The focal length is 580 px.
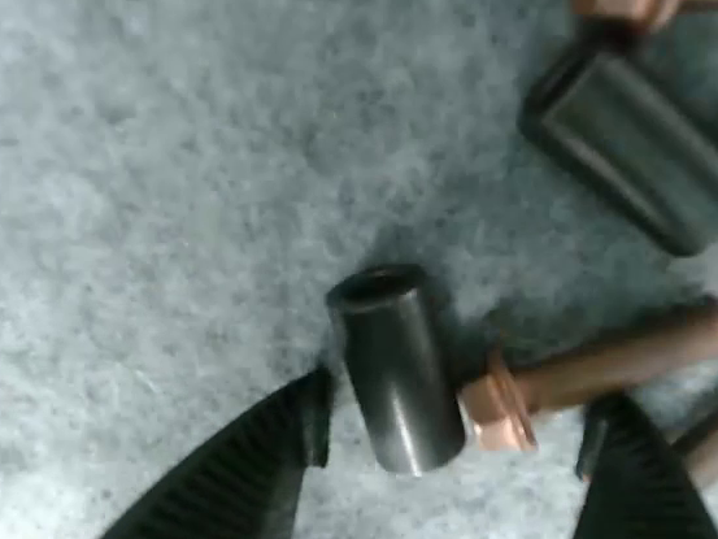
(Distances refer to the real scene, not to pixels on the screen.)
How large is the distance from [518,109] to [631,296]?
3.9 centimetres

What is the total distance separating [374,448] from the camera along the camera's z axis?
0.363ft

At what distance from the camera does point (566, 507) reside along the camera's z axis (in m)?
0.123

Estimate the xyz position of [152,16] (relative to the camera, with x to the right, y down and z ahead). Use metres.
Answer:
(-0.030, -0.037, 0.087)

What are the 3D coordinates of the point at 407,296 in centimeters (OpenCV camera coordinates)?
(0.8, 0.5, 9.7)

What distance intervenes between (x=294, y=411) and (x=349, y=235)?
3.3cm

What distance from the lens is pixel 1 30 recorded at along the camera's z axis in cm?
8.9

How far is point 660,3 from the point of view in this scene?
0.257 ft

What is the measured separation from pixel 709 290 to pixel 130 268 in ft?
0.330

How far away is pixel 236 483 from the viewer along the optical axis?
0.092 meters

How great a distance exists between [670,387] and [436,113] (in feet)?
0.226

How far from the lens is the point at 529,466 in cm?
12.0

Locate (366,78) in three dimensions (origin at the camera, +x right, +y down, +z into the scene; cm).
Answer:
(0.1, -2.9, 8.9)

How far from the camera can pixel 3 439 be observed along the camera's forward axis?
12.3cm

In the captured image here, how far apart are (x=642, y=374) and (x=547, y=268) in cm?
2.6

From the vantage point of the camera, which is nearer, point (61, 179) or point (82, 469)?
point (61, 179)

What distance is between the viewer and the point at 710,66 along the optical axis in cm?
8.8

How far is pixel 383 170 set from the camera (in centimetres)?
9.5

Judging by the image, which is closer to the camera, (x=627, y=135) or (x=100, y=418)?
(x=627, y=135)

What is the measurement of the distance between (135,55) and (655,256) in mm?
89
